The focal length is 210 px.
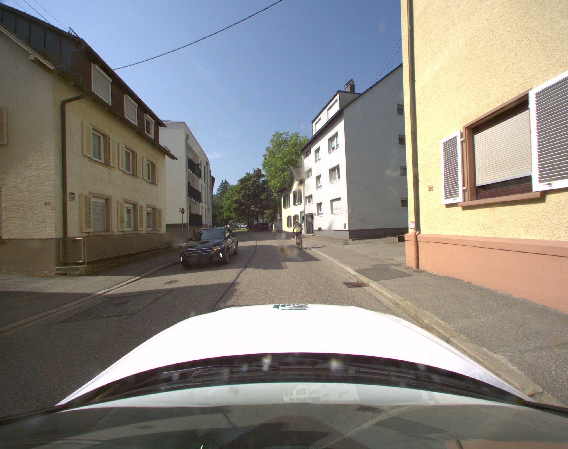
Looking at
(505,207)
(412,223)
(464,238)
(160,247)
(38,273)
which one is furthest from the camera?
(160,247)

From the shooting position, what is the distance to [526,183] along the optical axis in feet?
10.9

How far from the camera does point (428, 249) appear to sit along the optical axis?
5606 millimetres

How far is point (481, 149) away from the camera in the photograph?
426 centimetres

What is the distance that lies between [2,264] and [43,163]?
3.64 m

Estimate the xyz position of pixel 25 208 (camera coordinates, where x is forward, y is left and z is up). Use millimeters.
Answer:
(7139, 8817, 499)

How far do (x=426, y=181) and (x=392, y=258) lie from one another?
11.3 feet

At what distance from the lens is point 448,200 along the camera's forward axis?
4.87 m

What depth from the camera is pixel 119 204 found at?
10189mm

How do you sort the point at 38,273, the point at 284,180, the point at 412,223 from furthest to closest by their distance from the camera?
the point at 284,180 > the point at 38,273 > the point at 412,223

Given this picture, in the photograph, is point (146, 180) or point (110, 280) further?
point (146, 180)

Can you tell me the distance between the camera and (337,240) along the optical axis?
16.9 metres

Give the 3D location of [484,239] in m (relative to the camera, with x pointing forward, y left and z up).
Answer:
(4.02, -3.71, -0.31)

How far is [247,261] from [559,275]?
27.0 feet

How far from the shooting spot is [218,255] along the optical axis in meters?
8.66

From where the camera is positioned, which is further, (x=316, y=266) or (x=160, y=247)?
(x=160, y=247)

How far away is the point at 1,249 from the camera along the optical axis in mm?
7141

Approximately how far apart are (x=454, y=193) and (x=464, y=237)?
98 centimetres

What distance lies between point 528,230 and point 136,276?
32.9 ft

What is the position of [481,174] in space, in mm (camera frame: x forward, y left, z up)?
(4273, -3891, 962)

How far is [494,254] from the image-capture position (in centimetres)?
384

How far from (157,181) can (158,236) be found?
13.4 feet

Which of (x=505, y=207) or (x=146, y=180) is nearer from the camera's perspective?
(x=505, y=207)
